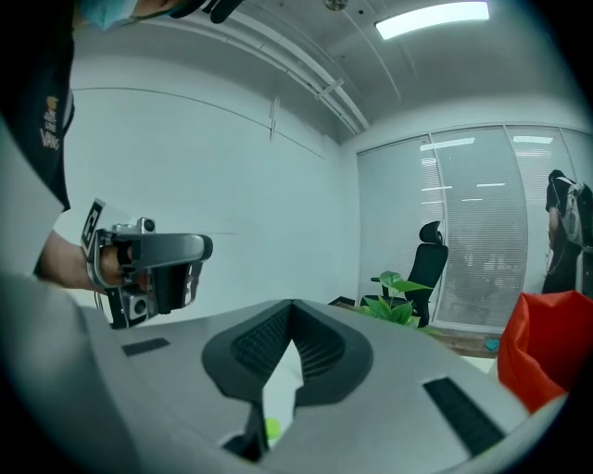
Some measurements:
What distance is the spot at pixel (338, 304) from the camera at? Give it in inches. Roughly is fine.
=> I'd estimate 77 in.
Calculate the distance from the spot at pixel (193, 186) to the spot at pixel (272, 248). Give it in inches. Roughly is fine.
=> ~32 in
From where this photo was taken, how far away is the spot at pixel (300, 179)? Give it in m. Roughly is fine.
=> Somewhere near 1.50 m.
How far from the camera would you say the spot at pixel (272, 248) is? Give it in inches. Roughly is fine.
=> I'd say 49 in.
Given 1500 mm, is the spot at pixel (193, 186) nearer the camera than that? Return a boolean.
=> True
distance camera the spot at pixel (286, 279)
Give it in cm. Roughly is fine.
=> It's 134 cm away.
